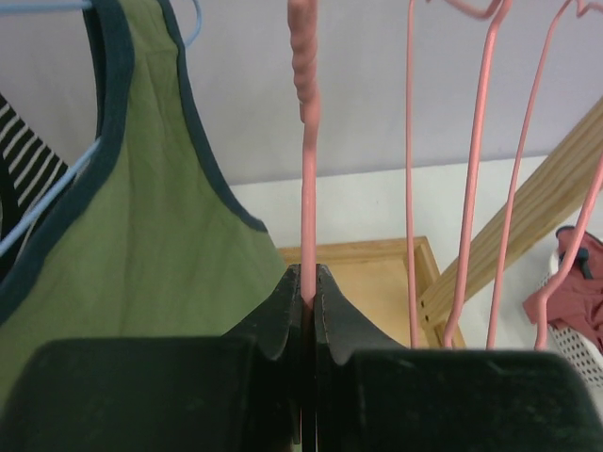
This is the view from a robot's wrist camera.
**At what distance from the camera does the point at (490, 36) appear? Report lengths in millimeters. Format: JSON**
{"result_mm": 170}

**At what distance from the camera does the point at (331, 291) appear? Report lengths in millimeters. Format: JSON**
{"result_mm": 111}

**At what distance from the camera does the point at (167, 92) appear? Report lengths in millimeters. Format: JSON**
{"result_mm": 272}

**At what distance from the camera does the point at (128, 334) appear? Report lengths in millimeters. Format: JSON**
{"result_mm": 298}

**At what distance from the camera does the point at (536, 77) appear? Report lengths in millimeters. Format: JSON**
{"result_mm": 623}

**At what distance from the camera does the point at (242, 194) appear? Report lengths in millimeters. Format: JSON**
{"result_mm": 692}

